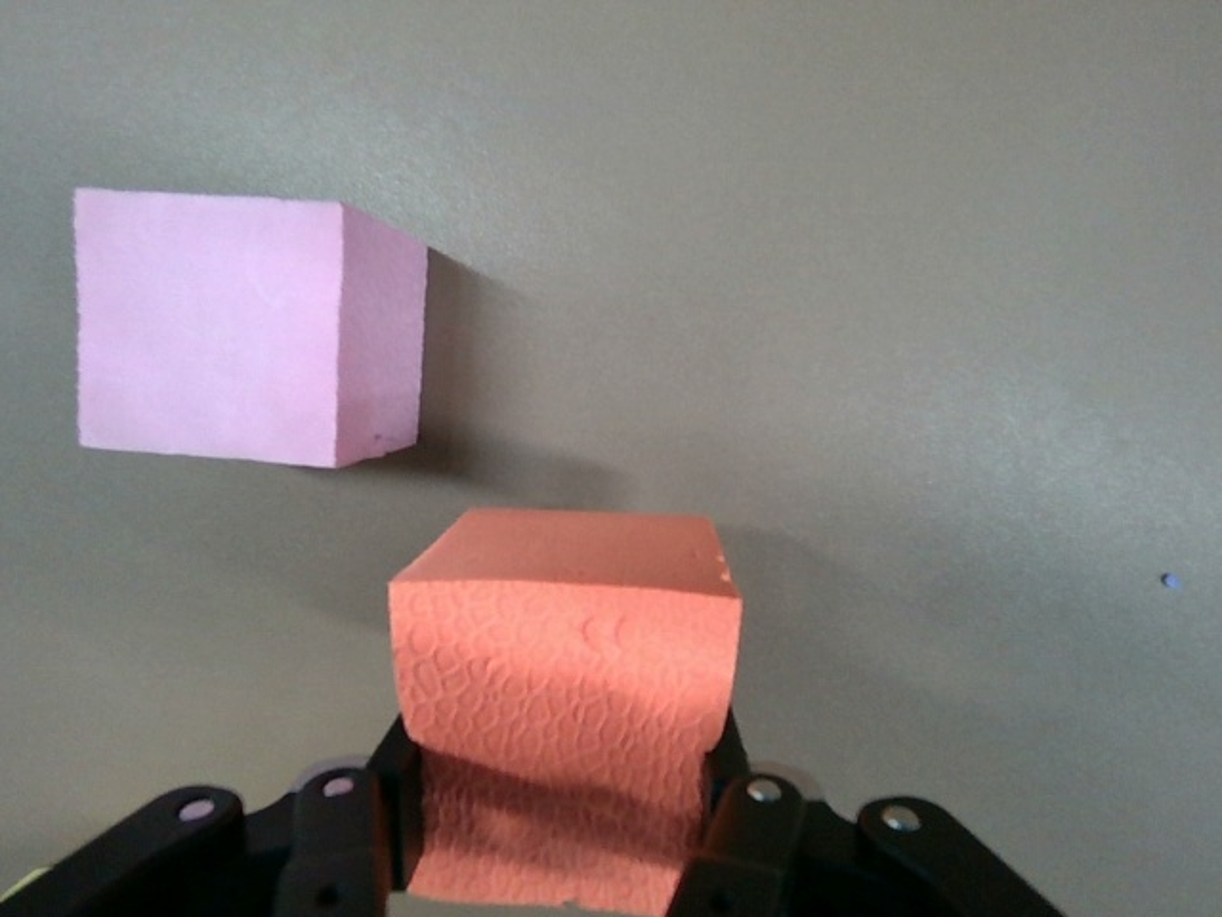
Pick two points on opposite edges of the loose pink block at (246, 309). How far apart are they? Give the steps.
True span ~ 5.9 cm
Edge pixels: (239, 459), (252, 198)
Apparent span = sqrt((252 - 239)**2 + (459 - 198)**2) = 261 px
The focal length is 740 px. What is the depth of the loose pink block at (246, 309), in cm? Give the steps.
Distance = focal length * true span / apparent span = 740 * 5.9 / 261 = 16.7 cm
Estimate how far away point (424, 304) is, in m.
0.222
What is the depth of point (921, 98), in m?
0.207
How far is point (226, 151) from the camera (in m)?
0.219
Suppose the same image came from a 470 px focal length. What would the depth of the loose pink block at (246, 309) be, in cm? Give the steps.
Distance = focal length * true span / apparent span = 470 * 5.9 / 261 = 10.6 cm
